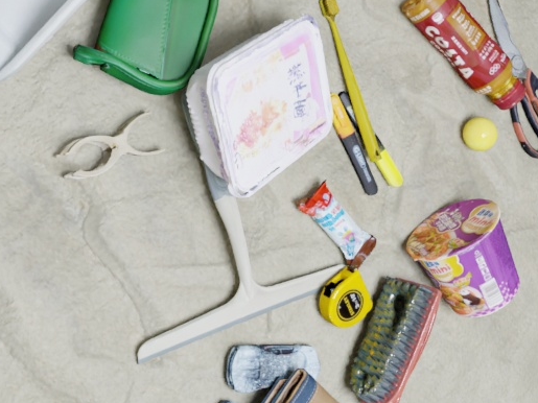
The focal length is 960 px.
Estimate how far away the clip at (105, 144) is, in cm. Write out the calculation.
Opposite edges: (59, 151), (147, 114)
Real size across the view ≈ 9.1 cm
Size in pixels = √((147 − 59)² + (151 − 114)²) = 95 px
Distance from the camera = focal length × real size ÷ size in pixels = 960 × 9.1 ÷ 95 = 92.0 cm
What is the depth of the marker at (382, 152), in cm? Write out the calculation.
Opposite edges: (342, 91), (398, 187)
Real size across the view ≈ 12.3 cm
Size in pixels = √((398 − 342)² + (187 − 91)²) = 111 px
Distance from the camera = focal length × real size ÷ size in pixels = 960 × 12.3 ÷ 111 = 106.4 cm
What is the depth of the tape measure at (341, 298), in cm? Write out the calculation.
Opposite edges: (345, 267), (345, 328)
Real size across the view ≈ 6.5 cm
Size in pixels = 328 − 267 = 61 px
Distance from the camera = focal length × real size ÷ size in pixels = 960 × 6.5 ÷ 61 = 102.3 cm
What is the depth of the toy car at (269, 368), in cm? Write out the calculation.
Opposite edges: (224, 368), (320, 367)
Real size across the view ≈ 9.8 cm
Size in pixels = √((320 − 224)² + (368 − 367)²) = 96 px
Distance from the camera = focal length × real size ÷ size in pixels = 960 × 9.8 ÷ 96 = 98.0 cm
